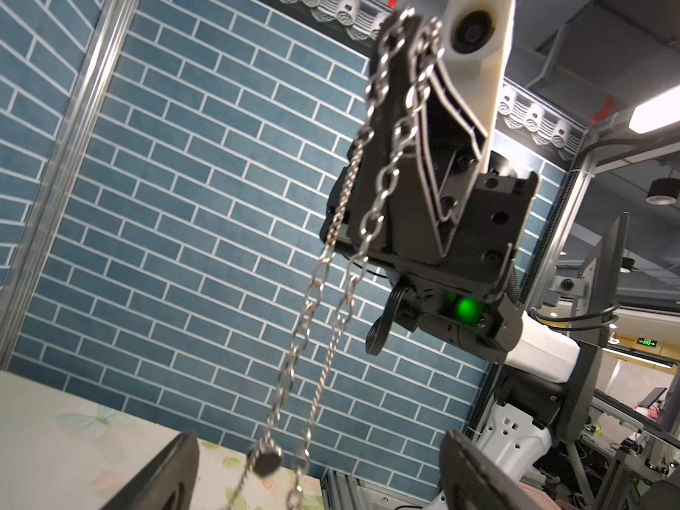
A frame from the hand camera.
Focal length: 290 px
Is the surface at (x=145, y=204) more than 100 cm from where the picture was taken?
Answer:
Nope.
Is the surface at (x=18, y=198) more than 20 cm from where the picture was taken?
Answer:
Yep.
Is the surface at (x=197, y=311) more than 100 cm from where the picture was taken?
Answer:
Nope.
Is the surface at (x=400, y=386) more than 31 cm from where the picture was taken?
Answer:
Yep.
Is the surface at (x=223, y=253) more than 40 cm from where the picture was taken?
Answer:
Yep.
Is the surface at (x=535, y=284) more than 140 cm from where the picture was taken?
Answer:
Nope.
